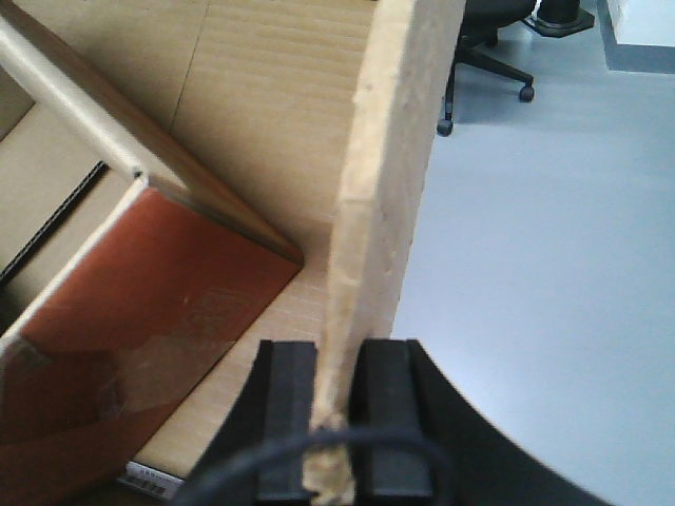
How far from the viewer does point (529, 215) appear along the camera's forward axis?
1.193 m

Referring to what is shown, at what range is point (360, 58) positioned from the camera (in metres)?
0.303

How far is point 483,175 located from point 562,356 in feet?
1.489

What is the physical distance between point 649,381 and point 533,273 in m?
0.294

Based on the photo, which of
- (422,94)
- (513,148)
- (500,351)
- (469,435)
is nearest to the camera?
(469,435)

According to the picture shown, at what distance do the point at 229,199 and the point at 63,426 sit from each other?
12.5cm

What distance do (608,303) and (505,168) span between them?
384 millimetres

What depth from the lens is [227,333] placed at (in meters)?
0.277

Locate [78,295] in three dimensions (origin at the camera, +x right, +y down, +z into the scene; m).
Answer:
(-0.095, 0.022, 0.193)

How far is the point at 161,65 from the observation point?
34.2cm

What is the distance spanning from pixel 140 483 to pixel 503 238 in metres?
1.032

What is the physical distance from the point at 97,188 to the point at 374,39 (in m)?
0.256

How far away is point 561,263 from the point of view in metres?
1.130

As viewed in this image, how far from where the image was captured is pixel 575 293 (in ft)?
3.608

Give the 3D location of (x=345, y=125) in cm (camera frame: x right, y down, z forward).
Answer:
(0.5, -6.3, 29.9)

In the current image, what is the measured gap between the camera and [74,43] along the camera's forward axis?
362 mm

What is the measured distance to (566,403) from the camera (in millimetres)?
1029

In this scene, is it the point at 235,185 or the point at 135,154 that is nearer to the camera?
the point at 135,154

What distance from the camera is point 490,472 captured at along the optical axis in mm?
71

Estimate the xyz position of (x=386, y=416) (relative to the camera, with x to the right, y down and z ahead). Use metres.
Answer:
(0.008, 0.031, 0.091)

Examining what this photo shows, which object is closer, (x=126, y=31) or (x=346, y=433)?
(x=346, y=433)

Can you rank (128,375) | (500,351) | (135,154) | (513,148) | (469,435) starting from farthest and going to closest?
(513,148) > (500,351) > (128,375) > (135,154) > (469,435)

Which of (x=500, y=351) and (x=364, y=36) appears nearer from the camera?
(x=364, y=36)
